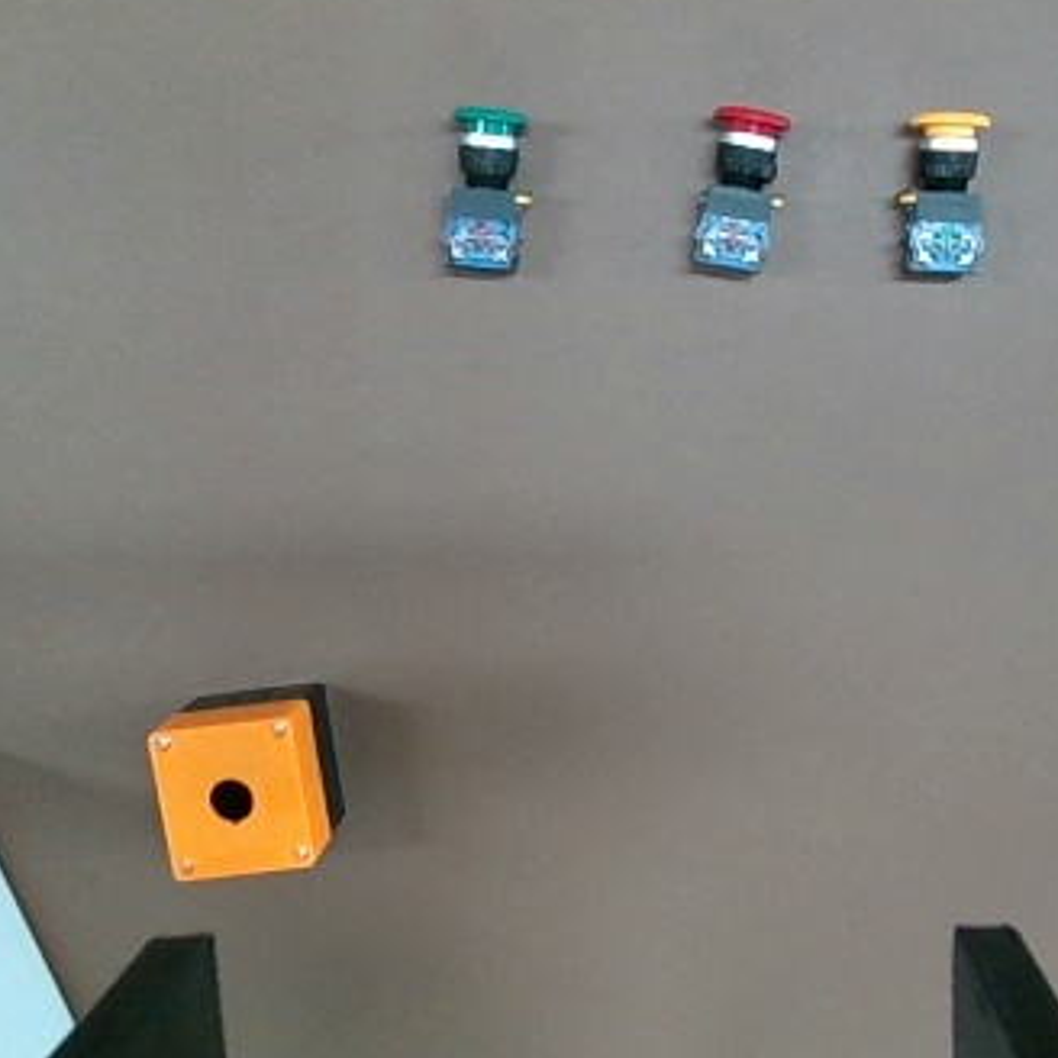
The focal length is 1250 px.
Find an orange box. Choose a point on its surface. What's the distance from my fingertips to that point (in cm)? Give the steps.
Where the fingertips would meet: at (586, 953), depth ~ 16.4 cm
Orange box: at (243, 766), depth ~ 60.8 cm
Ahead = object depth - fingertip depth = 60.8 - 16.4 = 44.4 cm
Right of the fingertips ~ -19.7 cm
Down from the fingertips ~ 7.1 cm
Distance = sqrt(ahead**2 + right**2 + down**2) = sqrt(44.4**2 + (-19.7)**2 + 7.1**2) = 49.1 cm
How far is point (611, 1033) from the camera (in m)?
0.694
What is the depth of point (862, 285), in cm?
63.9
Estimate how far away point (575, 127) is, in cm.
62.8
